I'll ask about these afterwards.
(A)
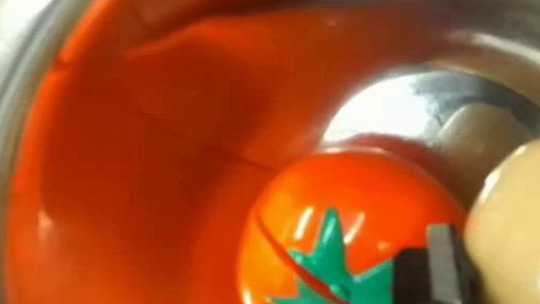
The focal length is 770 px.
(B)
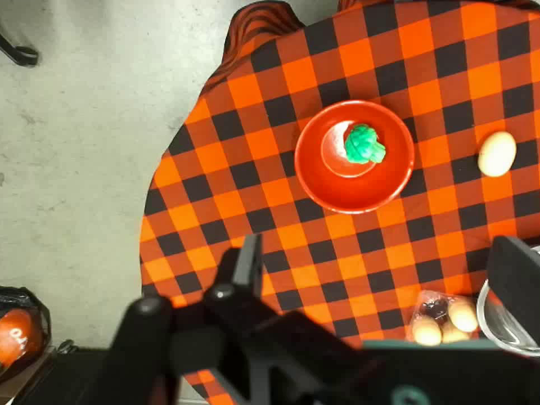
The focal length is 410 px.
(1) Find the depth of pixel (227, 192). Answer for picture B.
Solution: 683 millimeters from the camera.
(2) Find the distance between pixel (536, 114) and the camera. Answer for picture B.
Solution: Estimated at 567 millimeters.
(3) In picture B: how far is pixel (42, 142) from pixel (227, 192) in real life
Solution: About 1217 millimeters, straight-line.
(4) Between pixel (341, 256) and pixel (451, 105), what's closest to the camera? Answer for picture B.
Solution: pixel (451, 105)
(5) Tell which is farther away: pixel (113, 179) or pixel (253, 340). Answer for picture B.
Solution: Looks like pixel (113, 179).
